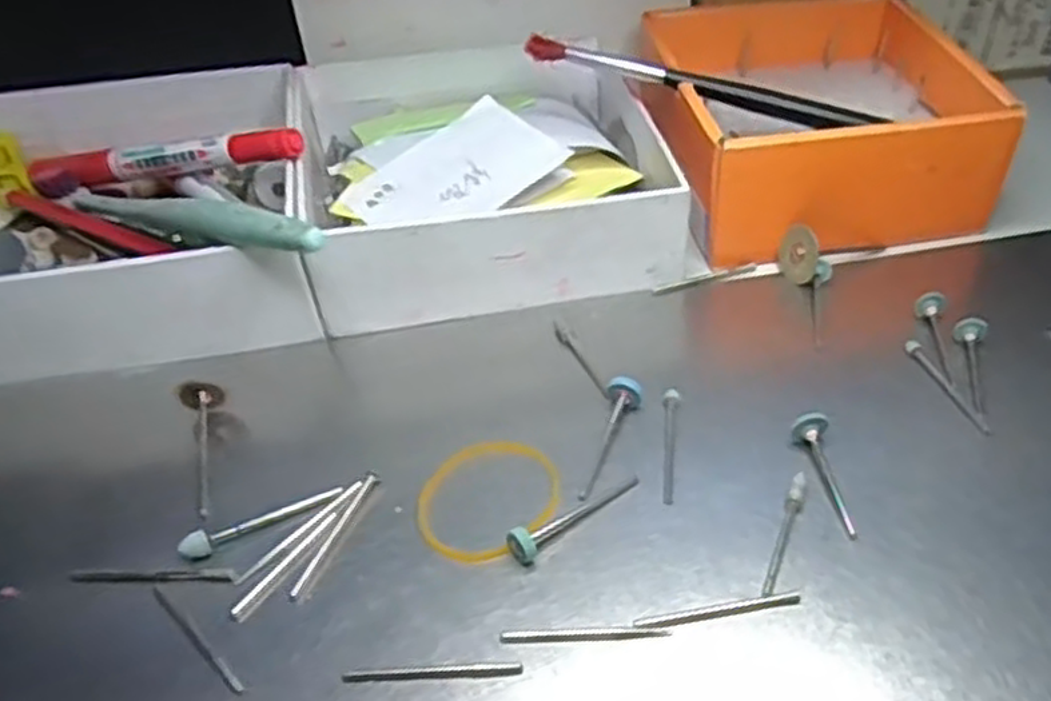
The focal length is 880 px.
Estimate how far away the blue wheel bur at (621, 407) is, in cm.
26.5
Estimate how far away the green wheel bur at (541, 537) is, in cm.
24.7
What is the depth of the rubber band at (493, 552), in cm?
25.3
